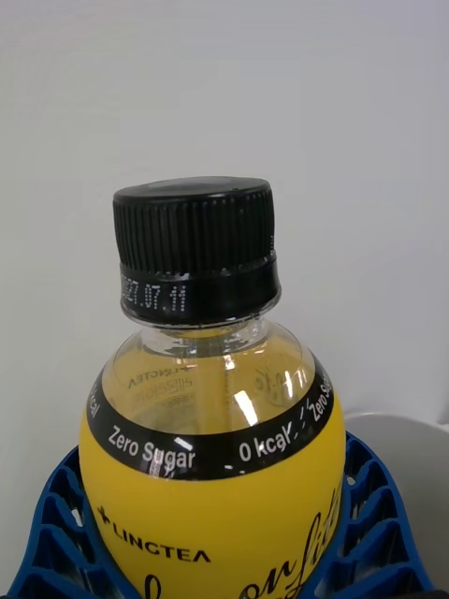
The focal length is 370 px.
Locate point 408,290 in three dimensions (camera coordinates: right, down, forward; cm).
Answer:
(23.0, -1.3, 45.4)

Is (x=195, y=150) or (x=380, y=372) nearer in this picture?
(x=195, y=150)

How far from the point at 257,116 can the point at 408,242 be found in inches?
9.99

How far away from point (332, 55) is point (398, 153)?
0.410 feet

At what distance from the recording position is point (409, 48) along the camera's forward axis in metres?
0.321

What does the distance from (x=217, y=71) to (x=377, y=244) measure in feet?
0.800

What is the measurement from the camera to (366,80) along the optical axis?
0.310 meters

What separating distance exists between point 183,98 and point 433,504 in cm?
48.9

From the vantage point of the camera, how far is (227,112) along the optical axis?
9.67 inches

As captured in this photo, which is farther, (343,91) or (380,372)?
(380,372)

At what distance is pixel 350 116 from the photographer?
31.2 cm

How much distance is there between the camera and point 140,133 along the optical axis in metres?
0.227

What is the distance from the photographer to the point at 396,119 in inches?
13.50

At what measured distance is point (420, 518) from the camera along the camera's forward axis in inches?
16.99

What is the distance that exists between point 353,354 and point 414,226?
0.524 ft

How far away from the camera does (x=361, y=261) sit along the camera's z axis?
38.2cm

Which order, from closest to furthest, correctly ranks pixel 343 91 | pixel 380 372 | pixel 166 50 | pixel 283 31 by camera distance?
pixel 166 50 < pixel 283 31 < pixel 343 91 < pixel 380 372

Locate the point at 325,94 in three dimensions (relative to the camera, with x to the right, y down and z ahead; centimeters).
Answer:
(8.1, -16.3, 28.9)

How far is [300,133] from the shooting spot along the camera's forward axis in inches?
11.21

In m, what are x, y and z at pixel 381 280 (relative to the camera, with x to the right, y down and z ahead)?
(0.179, -0.024, 0.415)

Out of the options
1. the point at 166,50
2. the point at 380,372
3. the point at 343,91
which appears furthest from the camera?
the point at 380,372

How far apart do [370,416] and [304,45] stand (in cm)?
38.3
